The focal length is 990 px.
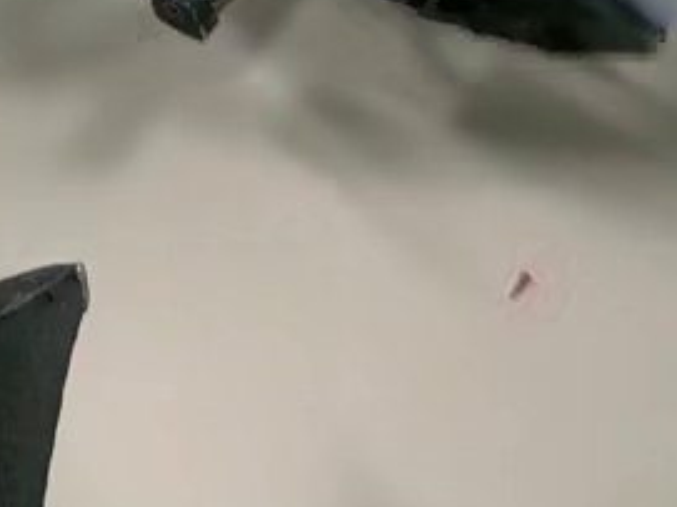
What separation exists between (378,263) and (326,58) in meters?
0.064

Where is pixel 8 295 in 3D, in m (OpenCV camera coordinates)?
(-0.029, 0.004, 0.088)

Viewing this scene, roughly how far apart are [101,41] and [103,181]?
1.89 inches

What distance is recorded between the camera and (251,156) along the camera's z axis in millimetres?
239

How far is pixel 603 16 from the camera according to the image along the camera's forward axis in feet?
0.557

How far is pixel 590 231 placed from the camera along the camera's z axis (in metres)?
0.207

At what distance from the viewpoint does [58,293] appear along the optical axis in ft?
0.313

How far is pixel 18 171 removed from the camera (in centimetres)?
25.2

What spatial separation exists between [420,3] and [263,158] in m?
0.066

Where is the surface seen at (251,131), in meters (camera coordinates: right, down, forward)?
(-0.022, -0.030, 0.242)

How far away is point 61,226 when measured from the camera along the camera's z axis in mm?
240

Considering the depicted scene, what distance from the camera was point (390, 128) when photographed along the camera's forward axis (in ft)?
0.765

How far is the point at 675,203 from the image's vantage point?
20.6 cm

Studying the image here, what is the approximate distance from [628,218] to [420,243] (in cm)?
4.4

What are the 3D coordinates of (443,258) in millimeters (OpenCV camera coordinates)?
(22, 1, 212)

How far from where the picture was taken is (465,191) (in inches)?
8.64

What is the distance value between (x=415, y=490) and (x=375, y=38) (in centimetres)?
11.8

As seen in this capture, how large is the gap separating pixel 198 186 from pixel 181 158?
0.010 metres
